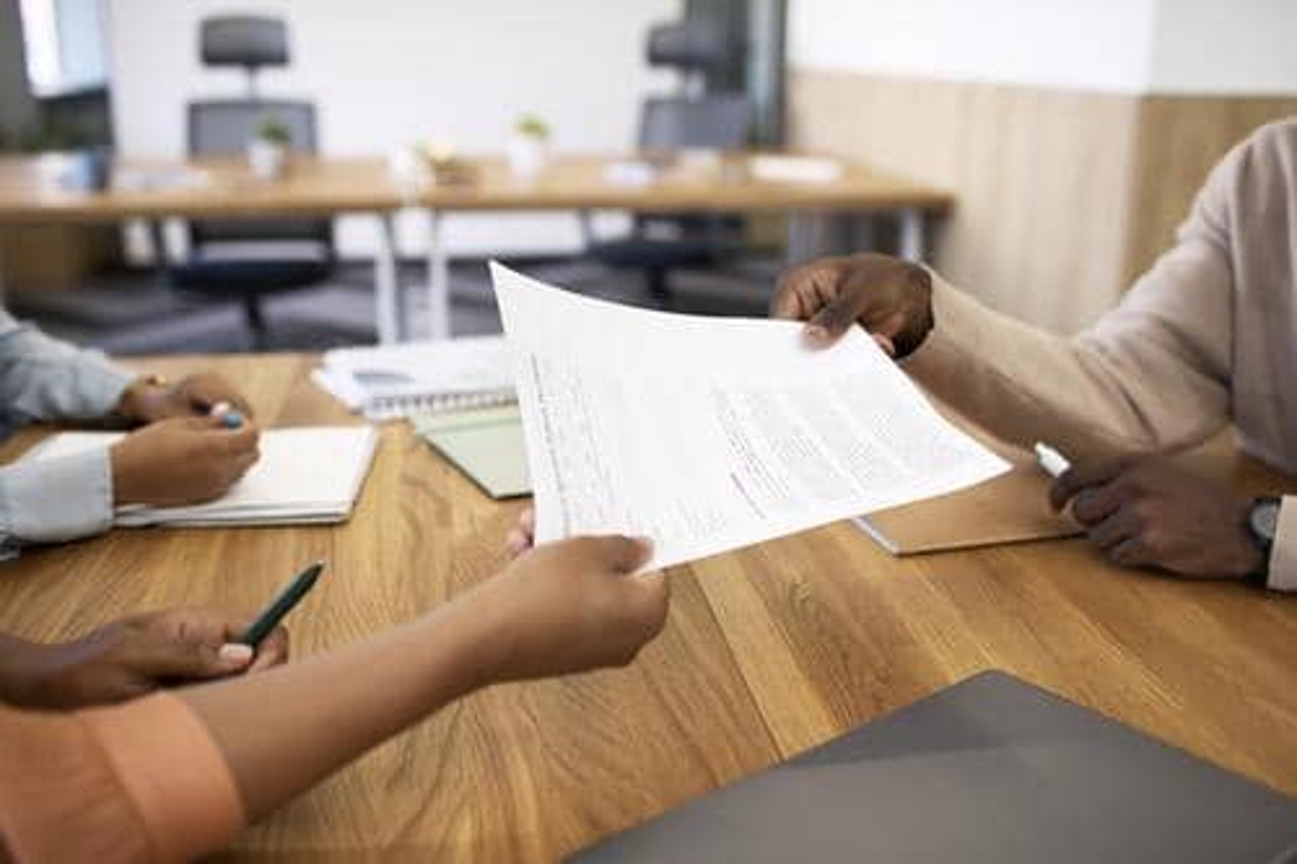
Comparing the white paper document near x=714, y=426 with the open notebook near x=268, y=483, the nearer to the camera is the white paper document.
The open notebook near x=268, y=483 and the green pen near x=281, y=605 sit about 273mm from each other.
The camera's distance to the green pen near x=281, y=605 comes out to 990mm.
From the viewpoint of this photo, the spot at pixel x=745, y=662 is 1045mm away.
